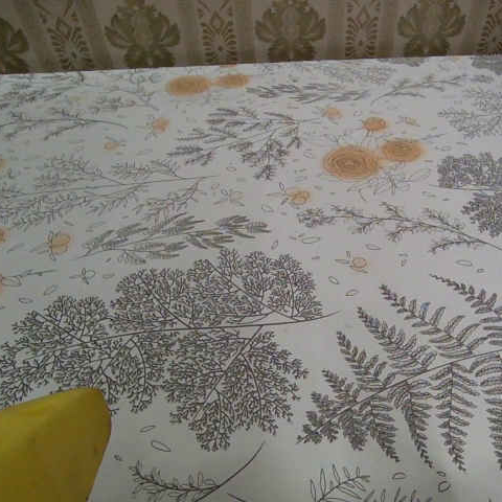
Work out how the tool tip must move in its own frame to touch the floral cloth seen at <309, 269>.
0.1 cm right, 3.3 cm down and 13.1 cm forward

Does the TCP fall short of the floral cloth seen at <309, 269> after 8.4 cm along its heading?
yes

